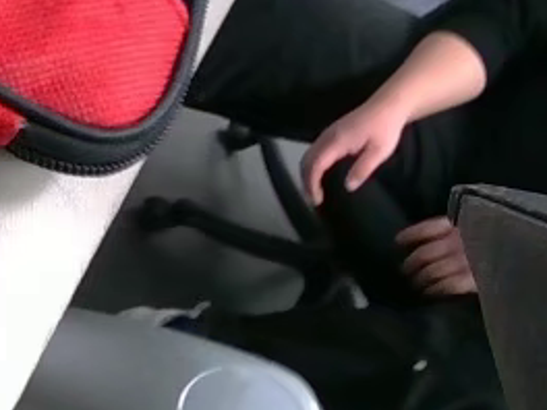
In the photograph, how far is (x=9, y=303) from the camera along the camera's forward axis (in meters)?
0.162

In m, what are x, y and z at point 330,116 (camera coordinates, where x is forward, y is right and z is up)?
(0.869, 0.057, 0.092)

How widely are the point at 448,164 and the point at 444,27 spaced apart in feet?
0.472

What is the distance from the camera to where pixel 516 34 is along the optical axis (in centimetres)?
88.3

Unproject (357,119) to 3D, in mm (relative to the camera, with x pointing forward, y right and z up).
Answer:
(810, 79, 84)

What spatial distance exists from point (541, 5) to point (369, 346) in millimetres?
400

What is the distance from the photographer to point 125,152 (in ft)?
0.548

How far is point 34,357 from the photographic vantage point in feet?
0.540

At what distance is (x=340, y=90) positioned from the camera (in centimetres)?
85.8

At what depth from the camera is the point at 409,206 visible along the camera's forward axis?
0.865m

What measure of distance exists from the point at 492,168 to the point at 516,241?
794 mm

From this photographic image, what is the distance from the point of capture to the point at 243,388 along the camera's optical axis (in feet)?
1.291

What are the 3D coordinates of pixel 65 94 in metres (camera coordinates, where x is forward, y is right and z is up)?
(0.159, -0.041, 0.022)

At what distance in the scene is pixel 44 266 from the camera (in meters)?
0.172

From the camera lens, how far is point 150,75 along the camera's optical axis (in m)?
0.176
